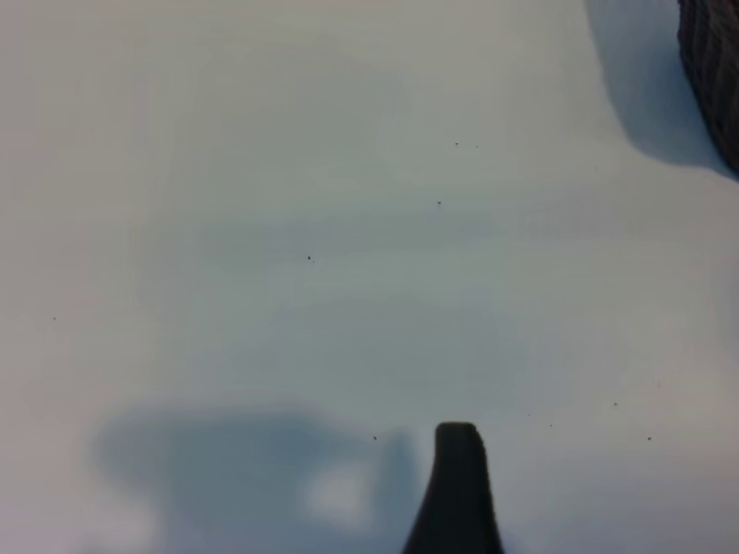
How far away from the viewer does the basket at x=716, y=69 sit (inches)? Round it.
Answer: approximately 14in
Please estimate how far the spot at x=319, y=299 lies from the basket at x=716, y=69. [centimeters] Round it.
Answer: approximately 27cm
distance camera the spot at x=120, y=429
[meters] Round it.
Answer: approximately 0.29m
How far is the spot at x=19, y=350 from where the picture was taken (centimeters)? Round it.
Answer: approximately 32cm
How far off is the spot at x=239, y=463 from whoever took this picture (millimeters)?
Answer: approximately 283mm
